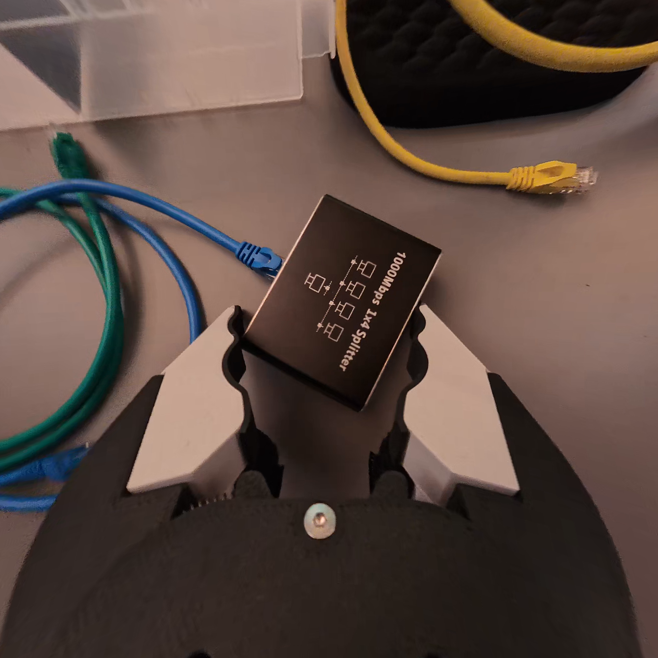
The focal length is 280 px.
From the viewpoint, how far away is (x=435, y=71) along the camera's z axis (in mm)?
146

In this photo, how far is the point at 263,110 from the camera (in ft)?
0.547

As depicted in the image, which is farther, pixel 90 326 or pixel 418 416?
pixel 90 326

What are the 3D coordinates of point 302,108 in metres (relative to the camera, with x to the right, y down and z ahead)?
(-0.016, -0.133, 0.166)

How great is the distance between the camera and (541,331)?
0.148 metres

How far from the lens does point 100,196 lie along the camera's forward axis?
0.161 m

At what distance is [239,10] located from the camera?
118 millimetres

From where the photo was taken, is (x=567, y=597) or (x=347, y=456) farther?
(x=347, y=456)

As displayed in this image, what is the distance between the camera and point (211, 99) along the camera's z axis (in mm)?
161

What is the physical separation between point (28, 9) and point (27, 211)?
0.316 feet

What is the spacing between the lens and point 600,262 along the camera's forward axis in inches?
5.97

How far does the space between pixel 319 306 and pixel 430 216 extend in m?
0.089

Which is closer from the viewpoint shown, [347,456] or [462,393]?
[462,393]

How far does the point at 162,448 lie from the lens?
6.7cm

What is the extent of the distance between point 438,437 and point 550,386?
0.117 m

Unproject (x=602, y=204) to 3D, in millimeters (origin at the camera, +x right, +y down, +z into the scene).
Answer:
(154, -70, 155)

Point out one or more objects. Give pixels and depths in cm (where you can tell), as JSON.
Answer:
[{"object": "green cord", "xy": [114, 321]}, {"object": "black switch", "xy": [341, 302], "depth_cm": 12.2}]

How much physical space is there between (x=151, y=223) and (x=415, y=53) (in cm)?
17.3
